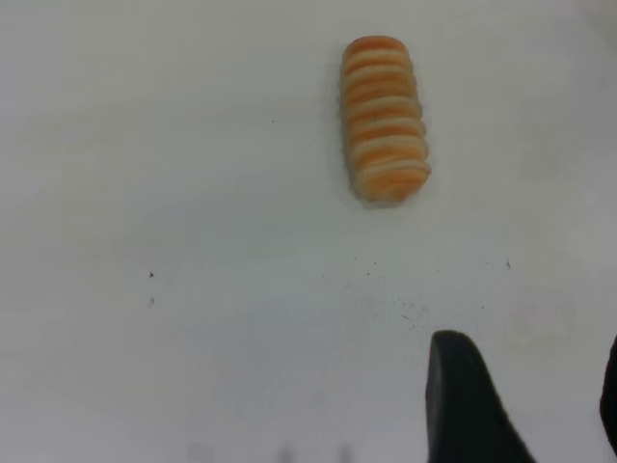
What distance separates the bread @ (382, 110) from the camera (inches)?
18.2
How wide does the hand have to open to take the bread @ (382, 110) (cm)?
6.3
